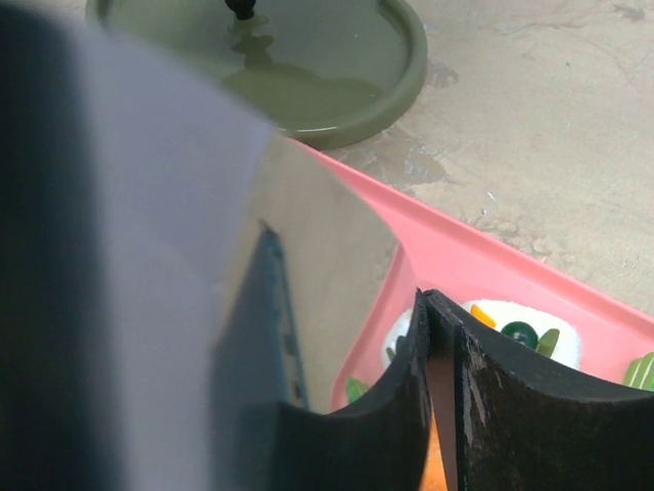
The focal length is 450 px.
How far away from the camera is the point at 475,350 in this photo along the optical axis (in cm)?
8.4

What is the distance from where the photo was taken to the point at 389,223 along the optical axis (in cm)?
25.8

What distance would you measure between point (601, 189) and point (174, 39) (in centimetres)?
32.9

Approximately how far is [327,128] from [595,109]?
179 millimetres

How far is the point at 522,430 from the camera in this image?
0.064 m

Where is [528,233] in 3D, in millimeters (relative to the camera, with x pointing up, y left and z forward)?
(7, -117, 253)

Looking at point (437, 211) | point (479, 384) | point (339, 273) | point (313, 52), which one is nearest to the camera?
point (479, 384)

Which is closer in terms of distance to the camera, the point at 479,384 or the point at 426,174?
the point at 479,384

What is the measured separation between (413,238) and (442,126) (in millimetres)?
90

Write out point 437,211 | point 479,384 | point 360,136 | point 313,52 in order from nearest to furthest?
point 479,384 < point 437,211 < point 360,136 < point 313,52

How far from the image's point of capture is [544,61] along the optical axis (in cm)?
31.2

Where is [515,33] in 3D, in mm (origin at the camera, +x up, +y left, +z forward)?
(159, -142, 327)

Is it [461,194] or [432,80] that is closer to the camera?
[461,194]

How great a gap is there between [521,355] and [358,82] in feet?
0.893

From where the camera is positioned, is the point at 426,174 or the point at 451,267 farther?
the point at 426,174

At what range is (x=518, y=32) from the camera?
32.8 cm

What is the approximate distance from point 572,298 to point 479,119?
0.437 ft

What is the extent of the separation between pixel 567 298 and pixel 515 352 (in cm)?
17.4

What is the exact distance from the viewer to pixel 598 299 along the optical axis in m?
0.222

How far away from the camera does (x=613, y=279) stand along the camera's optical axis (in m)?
0.235

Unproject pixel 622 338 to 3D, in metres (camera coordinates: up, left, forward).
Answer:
(-0.047, -0.151, 0.218)

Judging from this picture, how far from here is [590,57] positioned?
0.310 meters

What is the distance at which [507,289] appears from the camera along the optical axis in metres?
0.234
